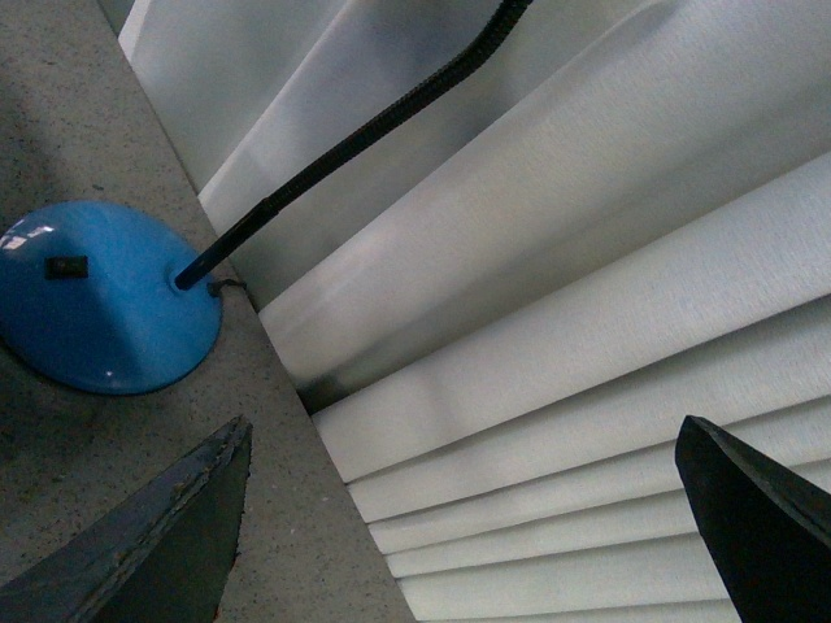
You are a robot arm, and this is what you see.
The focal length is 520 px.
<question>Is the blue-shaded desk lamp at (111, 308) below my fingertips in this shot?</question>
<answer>No</answer>
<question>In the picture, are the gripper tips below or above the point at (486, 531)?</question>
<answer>Above</answer>
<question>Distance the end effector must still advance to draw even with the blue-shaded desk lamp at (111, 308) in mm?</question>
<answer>208 millimeters</answer>
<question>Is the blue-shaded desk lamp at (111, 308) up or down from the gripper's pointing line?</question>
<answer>Down</answer>
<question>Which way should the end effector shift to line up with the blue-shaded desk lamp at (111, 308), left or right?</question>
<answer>Left</answer>
